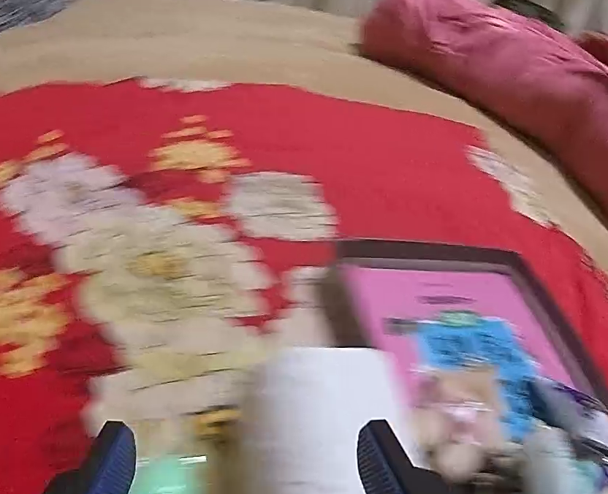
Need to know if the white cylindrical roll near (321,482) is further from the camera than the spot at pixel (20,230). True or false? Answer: False.
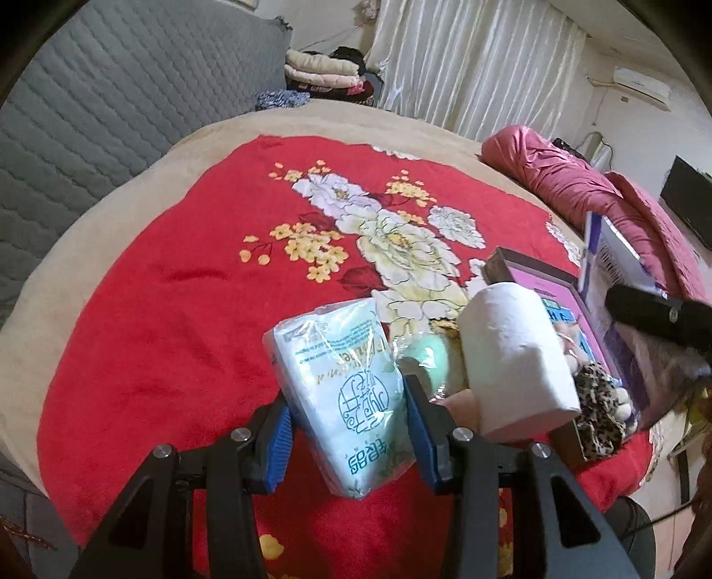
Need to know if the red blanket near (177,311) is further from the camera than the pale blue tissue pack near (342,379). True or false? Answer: True.
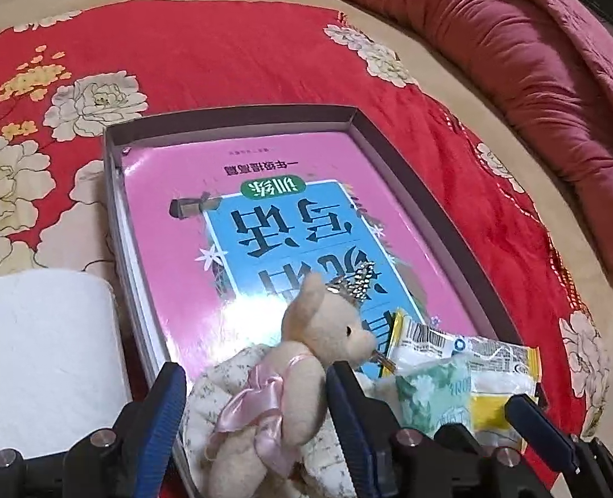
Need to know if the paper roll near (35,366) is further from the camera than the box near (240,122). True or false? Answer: False.
